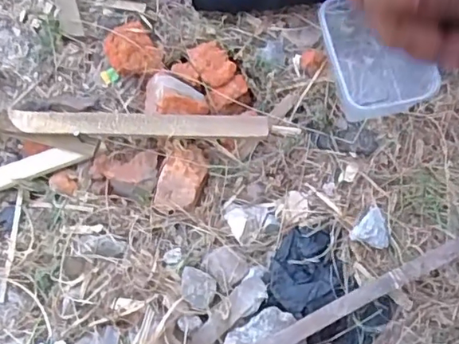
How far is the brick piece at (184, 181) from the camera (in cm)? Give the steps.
Endpoints: (192, 144), (173, 211)
True size ≈ 5.9 cm
Size in the image = √((192 − 173)² + (211 − 144)²) = 70 px
Focal length ≈ 530 px
Distance from the camera = focal length × true size / size in the image = 530 × 5.9 / 70 = 44.7 cm
